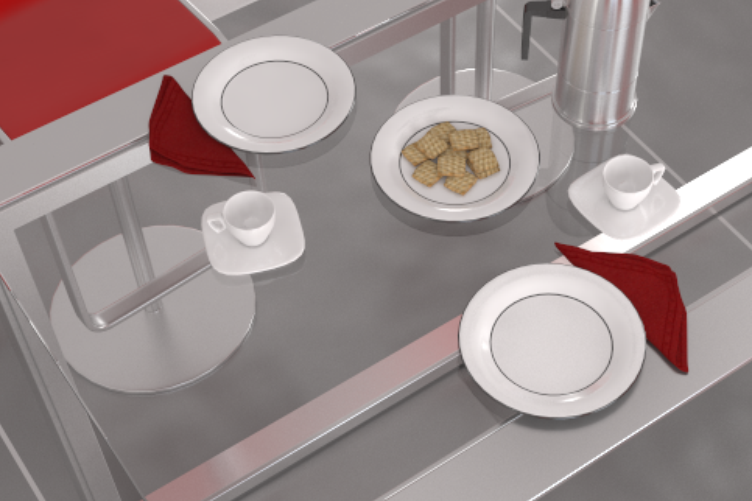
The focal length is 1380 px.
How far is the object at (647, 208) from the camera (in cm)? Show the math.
Edges: (578, 211), (663, 166)
True size ≈ 12.0 cm
Size in pixels = √((663 - 578)² + (211 - 166)²) = 96 px
Depth = focal length · true size / size in pixels = 1380 · 12.0 / 96 = 172.5 cm
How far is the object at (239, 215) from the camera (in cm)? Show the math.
Edges: (222, 203), (272, 228)
True size ≈ 6.8 cm
Size in pixels = √((272 - 222)² + (228 - 203)²) = 56 px
Depth = focal length · true size / size in pixels = 1380 · 6.8 / 56 = 167.6 cm
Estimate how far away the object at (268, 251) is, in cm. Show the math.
Edges: (204, 245), (301, 225)
True size ≈ 12.0 cm
Size in pixels = √((301 - 204)² + (245 - 225)²) = 99 px
Depth = focal length · true size / size in pixels = 1380 · 12.0 / 99 = 167.3 cm
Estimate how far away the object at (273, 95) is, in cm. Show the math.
Edges: (191, 94), (355, 94)
True size ≈ 21.7 cm
Size in pixels = 355 - 191 = 164 px
Depth = focal length · true size / size in pixels = 1380 · 21.7 / 164 = 182.6 cm
